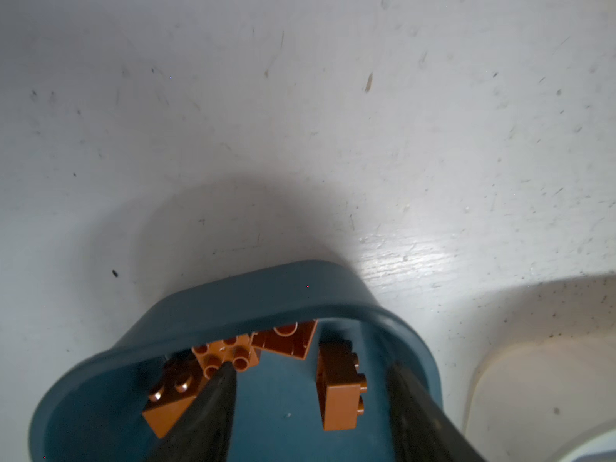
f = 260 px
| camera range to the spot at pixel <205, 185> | 138 mm |
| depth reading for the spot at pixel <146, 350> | 92 mm |
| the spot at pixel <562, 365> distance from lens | 166 mm |
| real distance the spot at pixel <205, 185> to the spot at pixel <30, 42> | 91 mm |
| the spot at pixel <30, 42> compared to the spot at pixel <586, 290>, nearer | the spot at pixel <30, 42> |
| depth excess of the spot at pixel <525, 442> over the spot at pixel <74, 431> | 36 mm |
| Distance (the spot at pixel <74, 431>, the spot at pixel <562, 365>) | 266 mm |
